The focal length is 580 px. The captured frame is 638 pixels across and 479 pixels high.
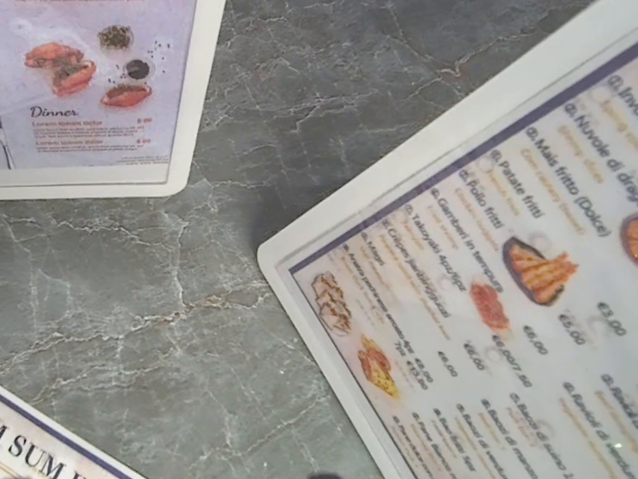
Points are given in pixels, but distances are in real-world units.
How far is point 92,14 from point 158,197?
0.378 feet

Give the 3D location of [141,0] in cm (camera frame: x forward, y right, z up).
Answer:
(18.3, -5.9, 7.6)

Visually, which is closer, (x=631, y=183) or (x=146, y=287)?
(x=631, y=183)

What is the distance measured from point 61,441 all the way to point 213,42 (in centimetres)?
17.5

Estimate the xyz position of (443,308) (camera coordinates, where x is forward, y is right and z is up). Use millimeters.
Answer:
(233, 41, -22)

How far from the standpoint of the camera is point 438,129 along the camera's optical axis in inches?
8.01

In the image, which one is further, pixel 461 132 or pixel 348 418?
pixel 348 418

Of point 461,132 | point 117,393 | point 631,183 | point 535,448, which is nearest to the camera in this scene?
point 631,183

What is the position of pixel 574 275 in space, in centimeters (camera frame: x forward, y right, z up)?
(19.7, 7.0, -0.8)

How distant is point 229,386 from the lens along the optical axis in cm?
27.9

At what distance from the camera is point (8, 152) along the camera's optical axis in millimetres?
225

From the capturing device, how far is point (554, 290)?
0.20 meters

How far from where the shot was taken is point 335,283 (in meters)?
0.27

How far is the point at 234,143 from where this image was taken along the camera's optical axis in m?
0.31

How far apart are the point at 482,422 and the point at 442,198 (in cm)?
8.3

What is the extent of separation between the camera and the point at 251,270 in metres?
0.29

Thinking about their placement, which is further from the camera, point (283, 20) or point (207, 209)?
point (283, 20)

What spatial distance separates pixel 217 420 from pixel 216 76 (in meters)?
0.17

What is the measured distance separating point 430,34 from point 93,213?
225 millimetres

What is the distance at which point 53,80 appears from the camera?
20.0 cm

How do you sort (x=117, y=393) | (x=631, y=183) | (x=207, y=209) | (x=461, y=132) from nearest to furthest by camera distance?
(x=631, y=183)
(x=461, y=132)
(x=117, y=393)
(x=207, y=209)

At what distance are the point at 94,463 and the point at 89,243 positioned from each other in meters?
0.09

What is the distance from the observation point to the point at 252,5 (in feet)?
1.08
